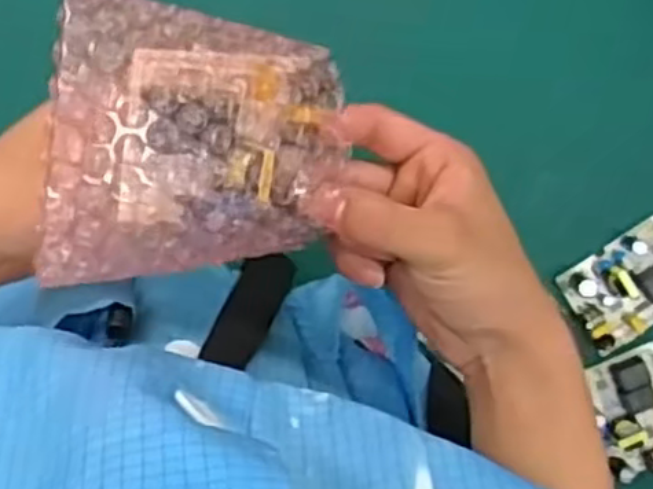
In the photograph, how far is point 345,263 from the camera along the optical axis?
1.334 feet

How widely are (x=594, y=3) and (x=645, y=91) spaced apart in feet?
0.223

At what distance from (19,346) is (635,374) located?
16.66 inches

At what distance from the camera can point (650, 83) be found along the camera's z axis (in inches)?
23.46

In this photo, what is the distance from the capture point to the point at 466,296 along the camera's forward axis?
369 millimetres

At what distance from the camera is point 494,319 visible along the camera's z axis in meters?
0.375

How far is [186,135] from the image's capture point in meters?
0.313

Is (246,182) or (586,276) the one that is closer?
(246,182)

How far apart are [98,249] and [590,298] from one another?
0.381 meters

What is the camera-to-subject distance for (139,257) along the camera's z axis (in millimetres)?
321

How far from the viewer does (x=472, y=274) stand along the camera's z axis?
0.366 metres

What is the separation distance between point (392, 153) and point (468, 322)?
79 mm

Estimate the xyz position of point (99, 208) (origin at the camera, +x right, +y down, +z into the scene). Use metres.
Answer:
(-0.075, -0.012, 0.306)

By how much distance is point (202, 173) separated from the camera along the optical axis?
1.048ft

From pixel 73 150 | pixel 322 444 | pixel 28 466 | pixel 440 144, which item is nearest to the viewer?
pixel 28 466

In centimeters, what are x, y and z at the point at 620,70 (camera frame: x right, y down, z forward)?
(19.8, -11.7, 59.9)

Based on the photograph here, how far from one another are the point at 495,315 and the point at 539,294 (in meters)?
0.020

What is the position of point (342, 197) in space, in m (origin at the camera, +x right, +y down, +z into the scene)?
(0.007, -0.019, 0.352)

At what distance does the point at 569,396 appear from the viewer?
1.248 feet

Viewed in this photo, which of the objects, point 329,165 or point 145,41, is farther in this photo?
point 329,165

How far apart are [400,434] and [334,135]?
113 mm

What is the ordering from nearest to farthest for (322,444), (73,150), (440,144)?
(73,150) → (322,444) → (440,144)

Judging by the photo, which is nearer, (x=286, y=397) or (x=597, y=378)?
(x=286, y=397)
